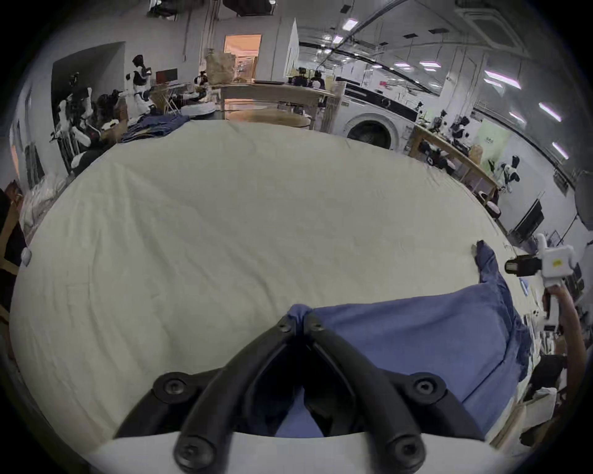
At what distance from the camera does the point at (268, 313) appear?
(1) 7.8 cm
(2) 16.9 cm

(2) 16.9 cm

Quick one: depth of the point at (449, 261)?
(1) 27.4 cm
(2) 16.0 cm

(1) 27.4 cm

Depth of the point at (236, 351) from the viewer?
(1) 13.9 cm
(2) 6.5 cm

(1) 13.9 cm

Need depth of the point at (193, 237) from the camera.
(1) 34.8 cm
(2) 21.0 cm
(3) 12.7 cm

(2) 21.0 cm

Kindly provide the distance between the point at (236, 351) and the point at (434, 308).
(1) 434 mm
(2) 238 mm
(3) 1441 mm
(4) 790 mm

(2) 238 mm

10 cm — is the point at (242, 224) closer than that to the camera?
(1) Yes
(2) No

(2) No

